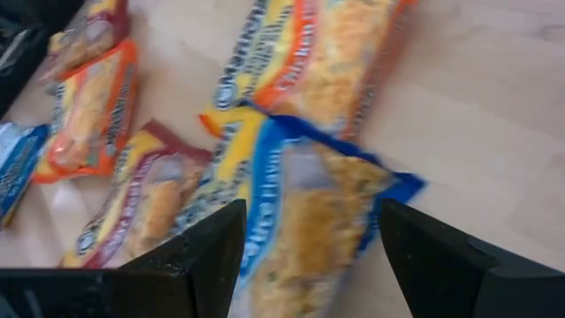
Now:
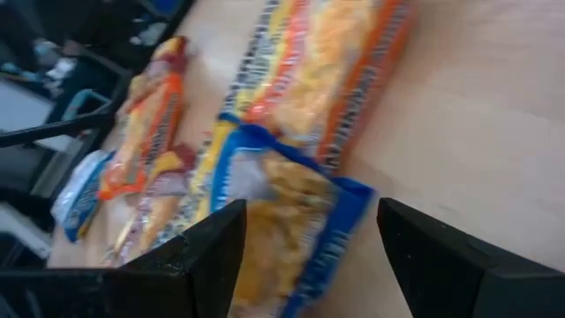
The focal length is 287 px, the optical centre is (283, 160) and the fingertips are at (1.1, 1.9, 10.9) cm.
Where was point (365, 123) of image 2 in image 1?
[369, 112]
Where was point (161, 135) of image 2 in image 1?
[121, 111]
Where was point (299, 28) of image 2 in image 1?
[308, 21]
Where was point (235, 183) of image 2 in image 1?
[286, 172]
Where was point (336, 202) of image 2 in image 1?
[388, 189]
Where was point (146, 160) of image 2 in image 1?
[107, 139]
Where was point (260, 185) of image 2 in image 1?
[317, 175]
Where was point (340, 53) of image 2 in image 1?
[358, 53]
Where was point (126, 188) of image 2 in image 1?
[82, 171]
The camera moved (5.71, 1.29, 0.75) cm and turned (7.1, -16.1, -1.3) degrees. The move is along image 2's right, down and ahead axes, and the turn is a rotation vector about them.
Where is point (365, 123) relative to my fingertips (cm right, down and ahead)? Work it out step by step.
In image 1: (369, 112)
Lens distortion: small
With the camera's turn undone = (369, 112) rotated by (-7.1, 16.1, 1.3) degrees = (467, 147)
Disparity in x = 467 − 365 = 102 px
Pixels from centre = 467 − 283 = 184 px
Depth = (focal length × move right − pixels from centre × move ahead) ÷ disparity = (287 × 5.71 − 184 × 0.75) ÷ 102 = (1638.77 − 138) ÷ 102 = 1500.77 ÷ 102 = 14.7 cm
Right of the camera = (x − centre x) × depth ÷ focal length = (365 − 283) × 14.7 ÷ 287 = 4.2 cm
Down from the camera = (y − centre y) × depth ÷ focal length = (123 − 160) × 14.7 ÷ 287 = -1.9 cm
Offset = (right, down, depth) − fingertips = (4.2, -1.9, 14.7) − (1.1, 1.9, 10.9) = (3.1, -3.8, 3.8) cm
Between the fingers? no
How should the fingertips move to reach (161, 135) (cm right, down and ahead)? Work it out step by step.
In image 1: (121, 111)
Lens distortion: small
With the camera's turn undone = (121, 111) rotated by (-7.1, 16.1, 1.3) degrees = (217, 148)
Disparity in x = 217 − 161 = 56 px
Pixels from centre = 217 − 283 = -66 px
Depth = (focal length × move right − pixels from centre × move ahead) ÷ disparity = (287 × 5.71 − (-66) × 0.75) ÷ 56 = (1638.77 − (-49.5)) ÷ 56 = 1688.27 ÷ 56 = 30.1 cm
Right of the camera = (x − centre x) × depth ÷ focal length = (161 − 283) × 30.1 ÷ 287 = -12.8 cm
Down from the camera = (y − centre y) × depth ÷ focal length = (135 − 160) × 30.1 ÷ 287 = -2.6 cm
Offset = (right, down, depth) − fingertips = (-12.8, -2.6, 30.1) − (1.1, 1.9, 10.9) = (-13.9, -4.5, 19.2) cm
Between the fingers? no
